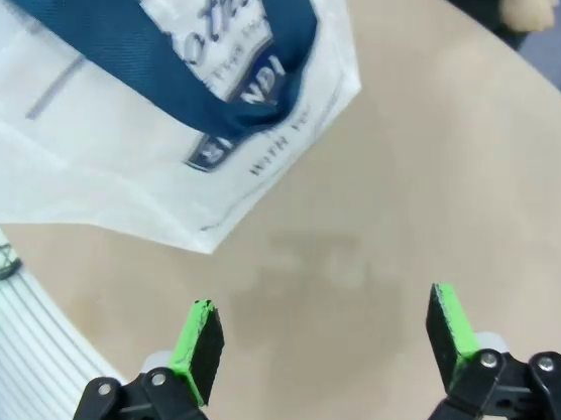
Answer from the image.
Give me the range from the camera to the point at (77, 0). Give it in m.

Approximately 0.102m.

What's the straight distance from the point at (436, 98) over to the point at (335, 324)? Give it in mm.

Best guess: 270mm.

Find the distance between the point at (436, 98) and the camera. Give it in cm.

Approximately 37.5cm.

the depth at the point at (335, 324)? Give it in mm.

Around 341mm.

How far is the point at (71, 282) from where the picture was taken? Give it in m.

About 0.349m from the camera.

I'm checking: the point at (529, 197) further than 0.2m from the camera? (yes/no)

Yes.

